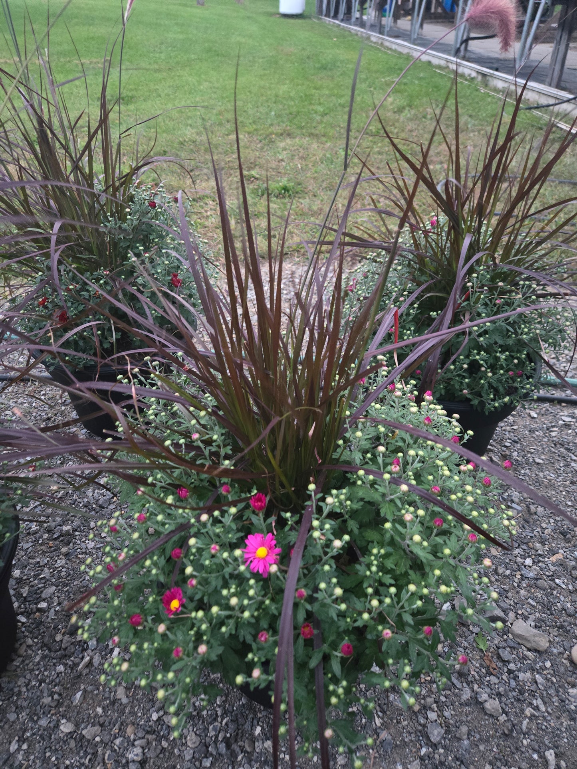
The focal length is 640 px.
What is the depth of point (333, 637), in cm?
84.1
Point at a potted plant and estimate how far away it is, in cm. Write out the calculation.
Position in the image: (338, 581)
Edge pixels: (79, 621), (513, 523)
Apparent size = √((513 - 79)² + (621 - 523)²) = 445 px
Physical size ≈ 61.5 cm
Depth = focal length × physical size / apparent size = 640 × 61.5 / 445 = 88.4 cm
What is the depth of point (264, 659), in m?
0.830
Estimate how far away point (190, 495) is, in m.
0.956
